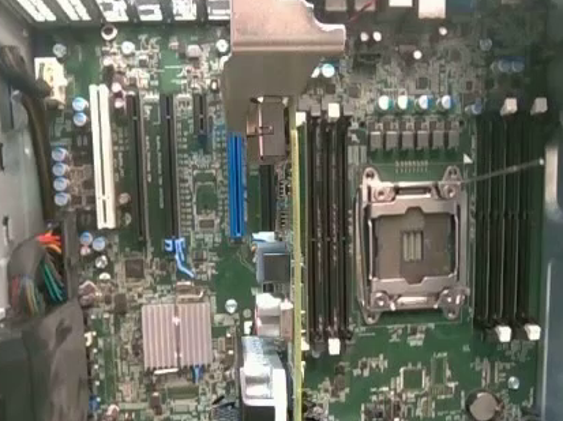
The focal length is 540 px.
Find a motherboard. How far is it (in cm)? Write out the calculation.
Pixel: (419, 126)
Edges: (81, 257), (539, 208)
Size in the image = sqrt((539 - 81)**2 + (257 - 208)**2) = 461 px
True size ~ 30.3 cm
Depth = focal length * true size / size in the image = 540 * 30.3 / 461 = 35.5 cm
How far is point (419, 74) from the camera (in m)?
0.344
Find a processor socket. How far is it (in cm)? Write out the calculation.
Pixel: (412, 224)
Edges: (411, 182), (412, 310)
Size in the image = sqrt((412 - 411)**2 + (310 - 182)**2) = 128 px
True size ~ 8.5 cm
Depth = focal length * true size / size in the image = 540 * 8.5 / 128 = 35.9 cm
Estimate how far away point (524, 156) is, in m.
0.351
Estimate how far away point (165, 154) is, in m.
0.338
